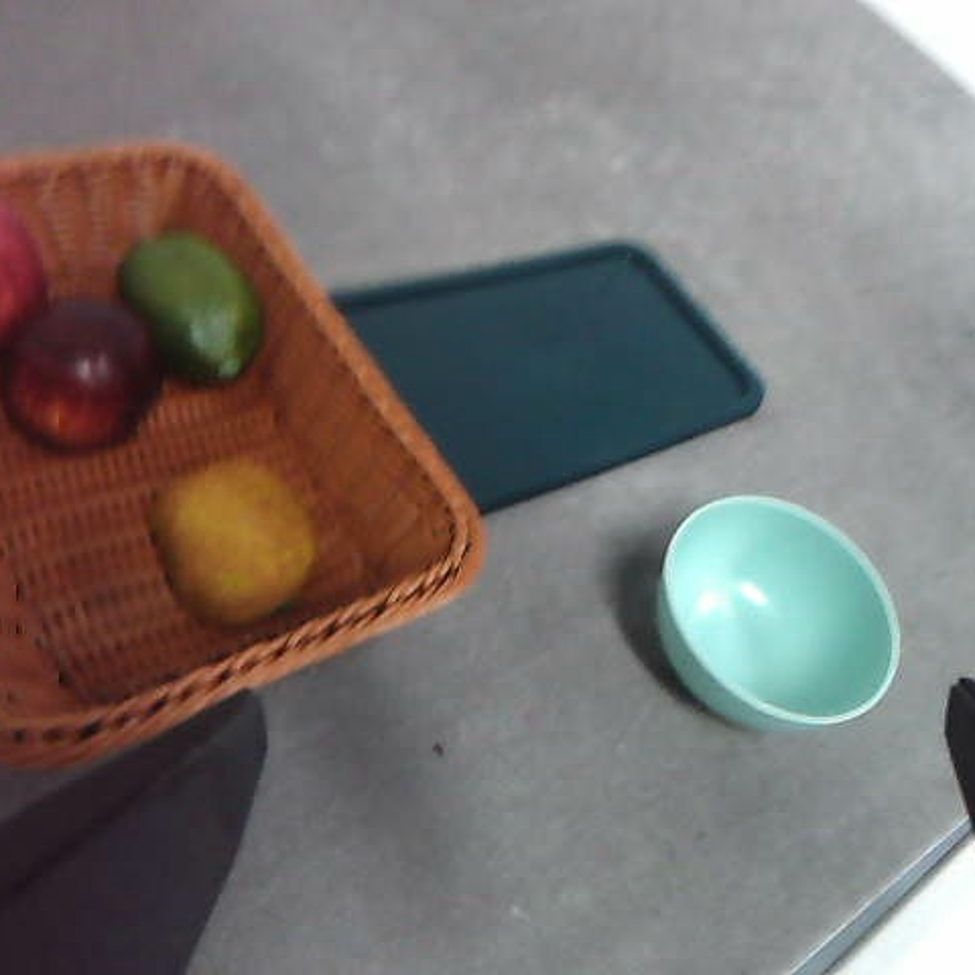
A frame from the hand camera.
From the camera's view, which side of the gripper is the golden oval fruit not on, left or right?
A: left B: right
B
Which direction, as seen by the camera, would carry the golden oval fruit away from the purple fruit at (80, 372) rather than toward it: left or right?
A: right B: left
A
